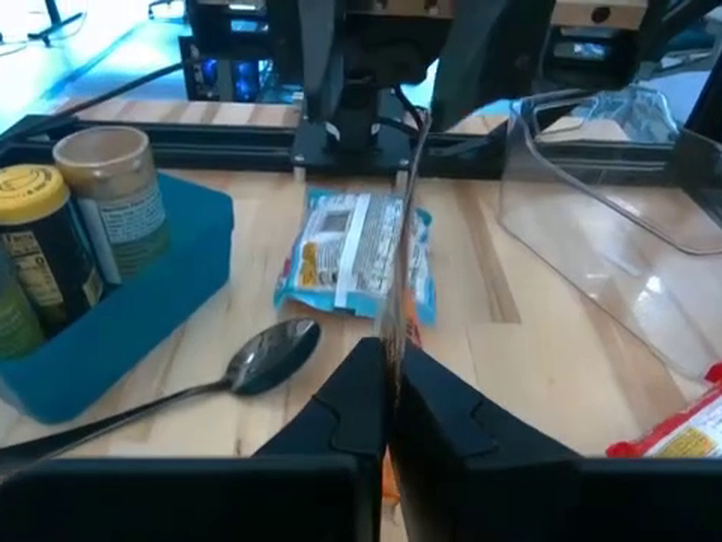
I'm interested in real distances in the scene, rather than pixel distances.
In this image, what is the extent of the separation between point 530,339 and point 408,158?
0.235 m

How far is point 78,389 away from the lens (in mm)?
273

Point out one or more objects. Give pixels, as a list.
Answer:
- packet (396,286)

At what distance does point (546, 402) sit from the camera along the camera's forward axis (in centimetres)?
31.3

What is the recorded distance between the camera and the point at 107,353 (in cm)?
28.3

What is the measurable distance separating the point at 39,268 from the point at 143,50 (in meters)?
3.723

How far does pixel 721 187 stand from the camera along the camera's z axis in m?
0.485

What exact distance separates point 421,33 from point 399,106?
35.4 centimetres

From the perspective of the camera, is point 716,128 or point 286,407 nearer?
point 286,407

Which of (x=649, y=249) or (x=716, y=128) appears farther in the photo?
(x=716, y=128)

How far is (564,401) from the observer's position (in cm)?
31.5

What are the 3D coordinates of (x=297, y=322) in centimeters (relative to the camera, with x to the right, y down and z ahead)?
(-4.2, 3.4, 31.4)

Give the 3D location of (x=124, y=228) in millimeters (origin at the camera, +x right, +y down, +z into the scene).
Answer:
(-158, -28, 318)

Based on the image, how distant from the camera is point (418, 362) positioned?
89 mm

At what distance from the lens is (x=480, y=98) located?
17.1cm

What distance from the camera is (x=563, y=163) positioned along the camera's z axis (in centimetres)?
53.1

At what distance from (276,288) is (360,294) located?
6.6cm
